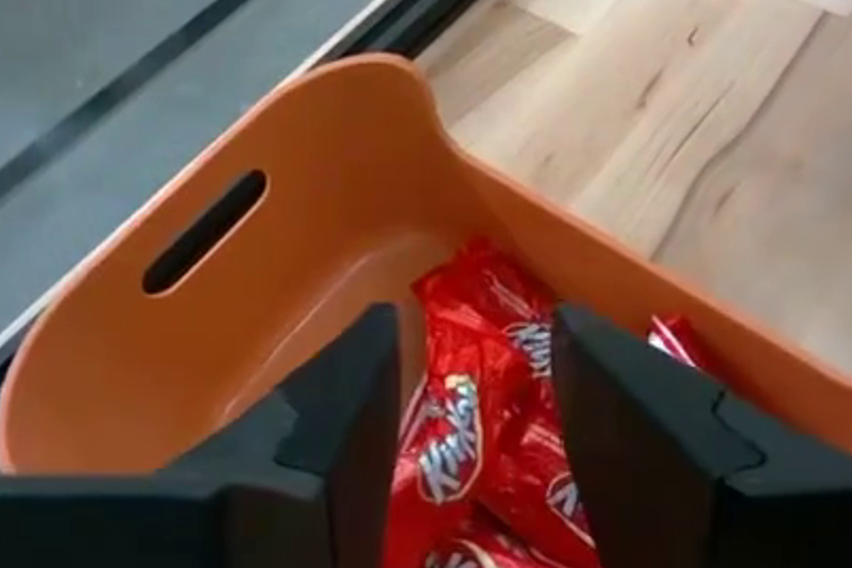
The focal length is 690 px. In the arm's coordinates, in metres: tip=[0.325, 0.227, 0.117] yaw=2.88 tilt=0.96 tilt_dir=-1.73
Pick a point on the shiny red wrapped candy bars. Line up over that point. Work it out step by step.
Shiny red wrapped candy bars: pixel (477, 429)
Where the gripper would land: (500, 469)
Error right in the image ≈ -0.005 m
Error up in the image ≈ 0.008 m
Image right, in the arm's axes = (cos(yaw), sin(yaw)) = (cos(2.88), sin(2.88)) = (-0.966, 0.259)
Image up, in the arm's axes = (-sin(yaw), cos(yaw)) = (-0.259, -0.966)
Move = error right * image right + error up * image up = -0.005 * (-0.966, 0.259) + 0.008 * (-0.259, -0.966) = (0.003, -0.009) m
New position = tip + move = (0.325, 0.227) + (0.003, -0.009) = (0.328, 0.218) m
Distance to move = sqrt(0.003^2 + (-0.009)^2) = 0.009 m
Lined up before the move (within 0.02 m)? 0.009 < 0.02, so yes
